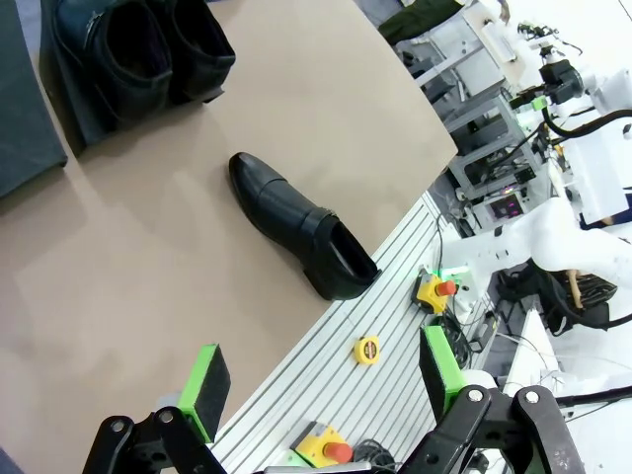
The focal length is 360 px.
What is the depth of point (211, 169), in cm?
50.0
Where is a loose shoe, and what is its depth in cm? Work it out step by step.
Position in the image: (301, 226)
Opposite edges: (233, 155), (364, 292)
Apparent size = √((364 − 233)² + (292 − 155)²) = 190 px
Real size ≈ 27.0 cm
Distance from the camera = focal length × real size / apparent size = 360 × 27.0 / 190 = 51.2 cm
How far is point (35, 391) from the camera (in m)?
0.283
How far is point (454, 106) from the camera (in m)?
2.831
